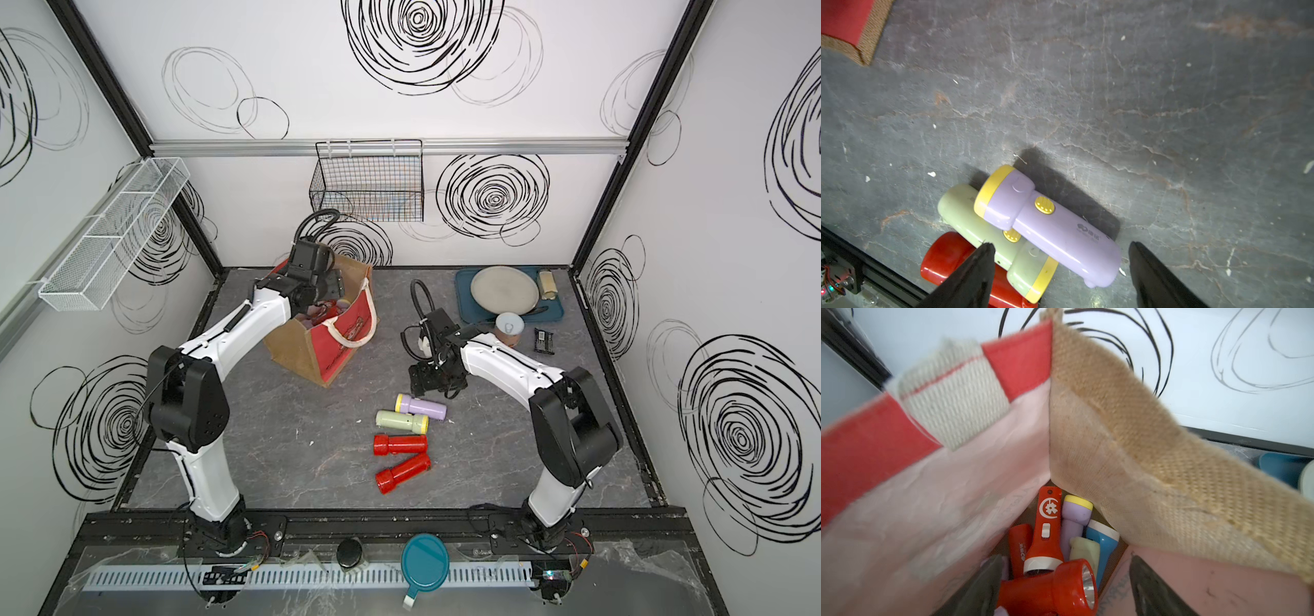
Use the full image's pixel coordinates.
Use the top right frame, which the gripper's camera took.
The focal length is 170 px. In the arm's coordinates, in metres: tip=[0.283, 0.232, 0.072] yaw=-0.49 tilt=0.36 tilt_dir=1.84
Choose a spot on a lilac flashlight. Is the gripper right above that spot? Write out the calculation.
Lilac flashlight: at (1050, 221)
Where the gripper would land: (1081, 197)
Offset right in the picture ~ -0.018 m
Offset up in the picture ~ -0.006 m
Picture right, in the arm's axes = (cos(yaw), sin(yaw)) = (cos(-0.49), sin(-0.49)) = (0.882, -0.471)
Picture up, in the arm's axes = (-sin(yaw), cos(yaw)) = (0.471, 0.882)
Move = offset right * picture right + offset up * picture up = -0.018 * (0.882, -0.471) + (-0.006) * (0.471, 0.882) = (-0.019, 0.003) m
Target = tip + move = (0.283, 0.232) + (-0.019, 0.003) = (0.264, 0.235) m
Length of the move = sqrt((-0.019)**2 + 0.003**2) = 0.019 m
Lined up (within 0.02 m)? 0.019 < 0.02, so yes
